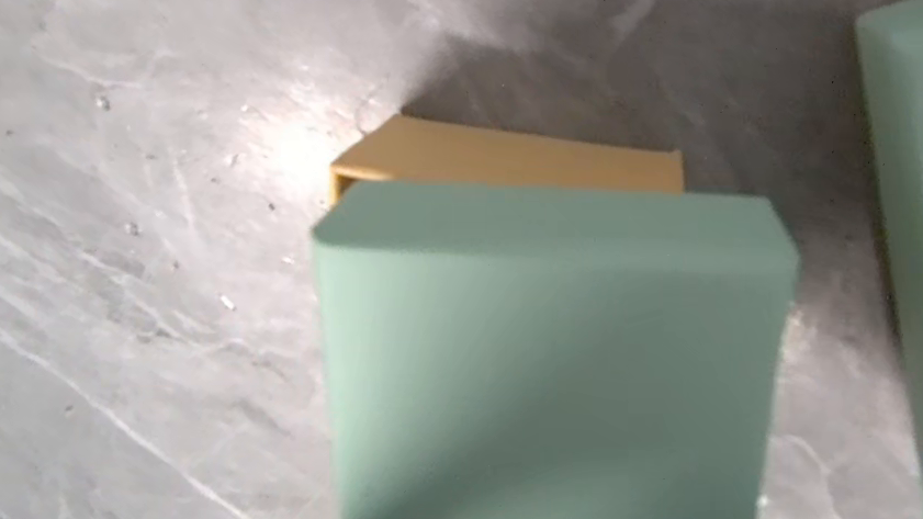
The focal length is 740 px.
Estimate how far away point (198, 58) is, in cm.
12.7
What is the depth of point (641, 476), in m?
0.080
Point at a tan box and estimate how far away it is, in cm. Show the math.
Location: (411, 150)
Edges: (335, 159), (662, 151)
Size in the image = sqrt((662 - 335)^2 + (159 - 151)^2) = 327 px
Real size: about 5.1 cm
Depth = focal length * real size / size in the image = 740 * 5.1 / 327 = 11.5 cm
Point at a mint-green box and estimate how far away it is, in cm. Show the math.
Location: (549, 328)
Edges: (337, 484), (754, 517)
Size in the image = sqrt((754 - 337)^2 + (517 - 484)^2) = 418 px
Real size: about 4.6 cm
Depth = focal length * real size / size in the image = 740 * 4.6 / 418 = 8.1 cm
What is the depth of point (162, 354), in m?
0.150
